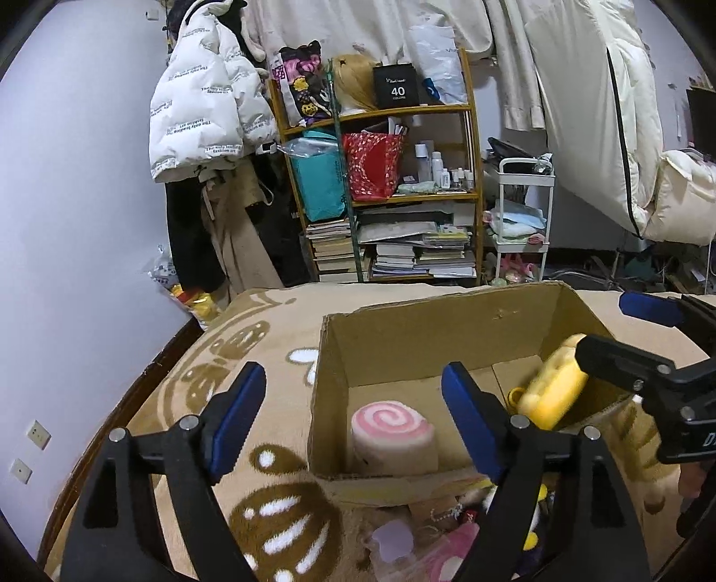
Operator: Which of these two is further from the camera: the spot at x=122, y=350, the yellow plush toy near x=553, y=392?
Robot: spot at x=122, y=350
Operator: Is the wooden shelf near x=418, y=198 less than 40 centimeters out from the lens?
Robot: no
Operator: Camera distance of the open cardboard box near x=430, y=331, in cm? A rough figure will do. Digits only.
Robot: 25
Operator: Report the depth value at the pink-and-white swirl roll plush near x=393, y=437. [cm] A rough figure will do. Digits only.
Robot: 17
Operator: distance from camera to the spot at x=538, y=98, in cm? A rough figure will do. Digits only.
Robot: 64
